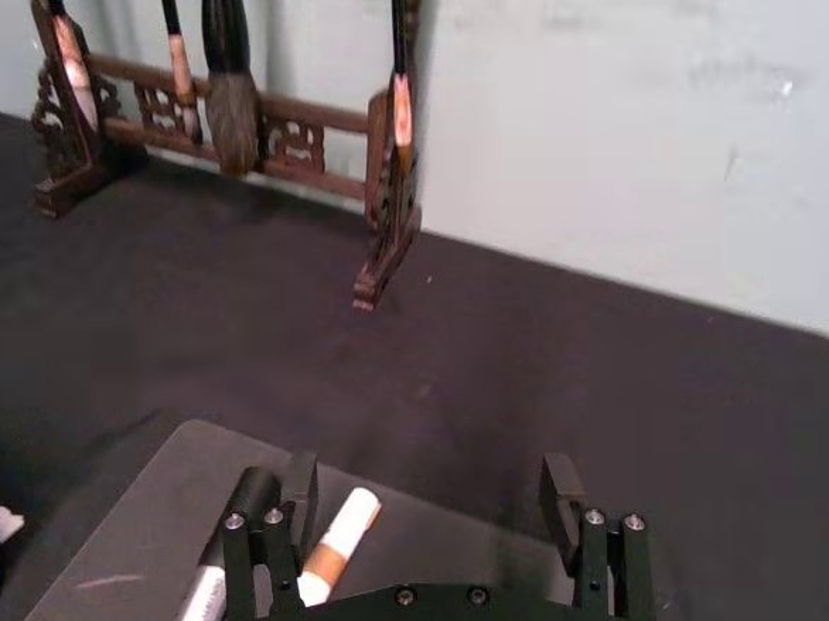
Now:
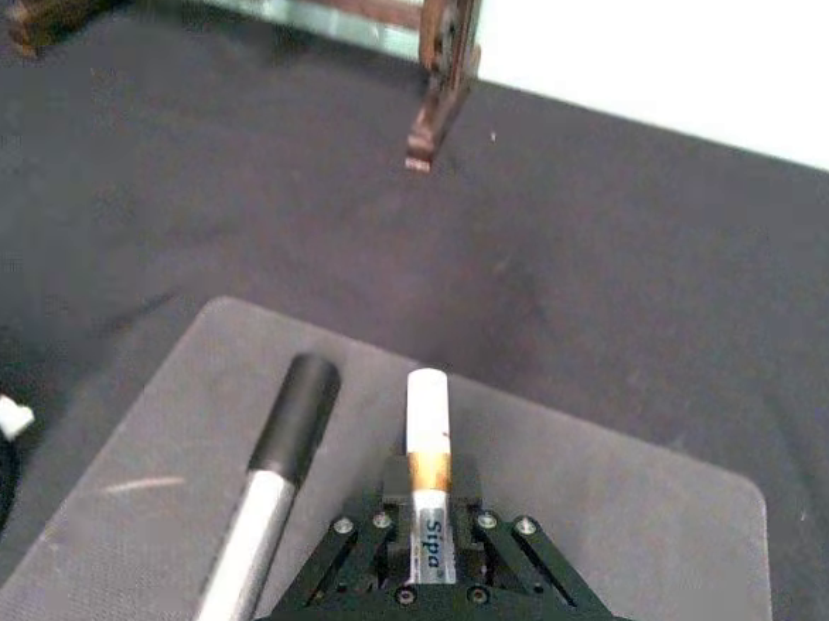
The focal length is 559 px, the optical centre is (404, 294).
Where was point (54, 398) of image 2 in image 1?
[43, 507]
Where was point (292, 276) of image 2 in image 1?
[251, 401]
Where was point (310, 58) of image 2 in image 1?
[281, 217]
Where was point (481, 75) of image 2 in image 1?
[423, 227]
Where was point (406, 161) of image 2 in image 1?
[353, 303]
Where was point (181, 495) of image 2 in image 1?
[141, 590]
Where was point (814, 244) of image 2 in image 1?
[692, 368]
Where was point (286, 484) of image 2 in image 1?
[227, 577]
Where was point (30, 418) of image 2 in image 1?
[21, 524]
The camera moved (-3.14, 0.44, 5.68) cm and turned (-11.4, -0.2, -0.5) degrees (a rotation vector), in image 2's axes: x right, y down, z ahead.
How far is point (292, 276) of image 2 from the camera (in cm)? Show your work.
Match in image 1: (251, 401)
Lens distortion: small
Without the rotation = (251, 401) rotated by (11.4, 0.2, 0.5) degrees = (255, 287)
Shift in x = 255 - 292 = -37 px
Pixels from centre = 255 - 404 = -149 px
Depth = (focal length * move right - pixels from centre * move ahead) / shift = (559 * (-3.14) - (-149) * 5.68) / (-37) = (-1755.26 - (-846.32)) / (-37) = -908.94 / (-37) = 24.6 cm
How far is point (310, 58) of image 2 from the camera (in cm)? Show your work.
Match in image 1: (281, 217)
Lens distortion: small
Without the rotation = (281, 217) rotated by (11.4, 0.2, 0.5) degrees = (278, 98)
Shift in y = 98 - 58 = 40 px
Pixels from centre = 98 - 294 = -196 px
Depth = (focal length * move down - pixels from centre * move ahead) / shift = (559 * 0.44 - (-196) * 5.68) / 40 = (245.96 - (-1113.28)) / 40 = 1359.24 / 40 = 34.0 cm
